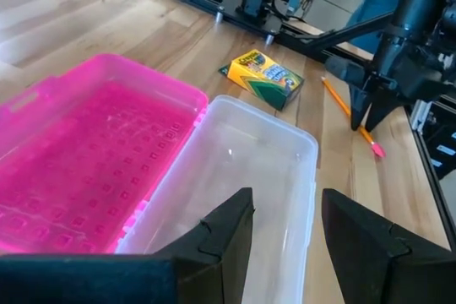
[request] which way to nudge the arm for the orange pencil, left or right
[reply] right
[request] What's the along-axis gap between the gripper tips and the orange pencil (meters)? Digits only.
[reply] 0.298
